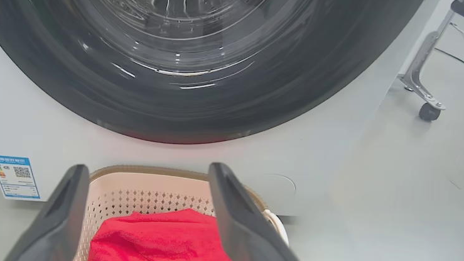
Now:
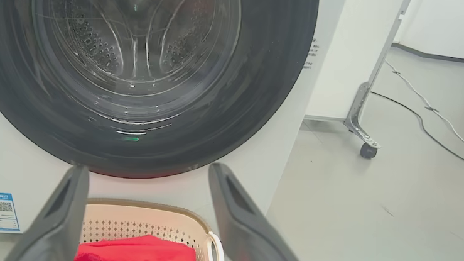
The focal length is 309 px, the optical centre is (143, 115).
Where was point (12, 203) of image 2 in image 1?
[30, 168]
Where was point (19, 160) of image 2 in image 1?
[36, 120]
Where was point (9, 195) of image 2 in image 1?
[26, 160]
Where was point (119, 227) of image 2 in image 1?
[155, 199]
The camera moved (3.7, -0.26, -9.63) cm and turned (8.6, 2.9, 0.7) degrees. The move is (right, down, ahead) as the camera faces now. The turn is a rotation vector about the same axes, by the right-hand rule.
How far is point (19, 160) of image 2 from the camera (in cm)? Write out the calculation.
Match in image 1: (36, 120)
Lens distortion: small
Corrected for the turn = (36, 120) rotated by (-8.6, -2.9, -0.7) degrees = (17, 169)
Parallax in y = 169 - 160 = 9 px, too small to triangulate
Estimated depth ~ 49.5 cm
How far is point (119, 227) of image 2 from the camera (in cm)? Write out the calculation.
Match in image 1: (155, 199)
Lens distortion: small
Corrected for the turn = (155, 199) rotated by (-8.6, -2.9, -0.7) degrees = (141, 251)
Parallax in y = 251 - 227 = 24 px
Pixels from centre = 251 - 115 = 136 px
Depth = (focal length * move down - pixels from centre * move ahead) / parallax = (309 * (-0.26) - 136 * (-9.63)) / 24 = (-80.34 - (-1309.68)) / 24 = 1229.34 / 24 = 51.2 cm
